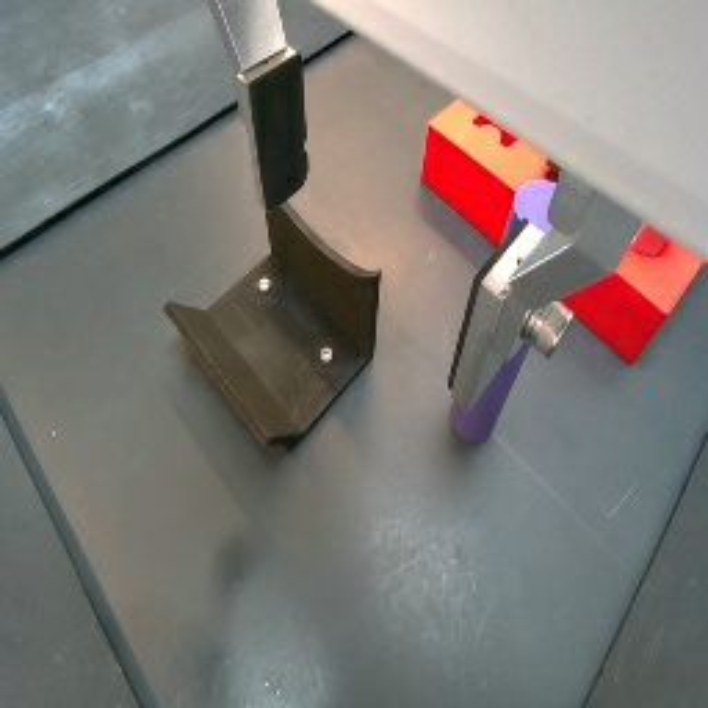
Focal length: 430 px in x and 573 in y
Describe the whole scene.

A metal gripper reaches over a dark grey surface, with its two fingers spread apart. A dark cradle-like bracket with two screws is fixed to the surface near one finger, and a purple rod-like object is near the other. Behind the gripper, a red object with lighter orange-red top faces is partly hidden.

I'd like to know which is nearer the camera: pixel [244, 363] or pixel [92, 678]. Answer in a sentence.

Of pixel [244, 363] and pixel [92, 678], the shallower in depth is pixel [92, 678].

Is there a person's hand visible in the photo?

No, there isn't.

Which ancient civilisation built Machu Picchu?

The Inca

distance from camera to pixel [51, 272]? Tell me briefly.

The z-distance from the camera to pixel [51, 272] is 15.0 in.

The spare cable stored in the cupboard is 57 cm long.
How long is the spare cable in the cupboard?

57 cm

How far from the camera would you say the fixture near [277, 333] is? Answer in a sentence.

The estimated depth of the fixture near [277, 333] from the camera is 13.6 in.

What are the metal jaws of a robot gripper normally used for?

They are used to grasp and hold objects so they can be moved.

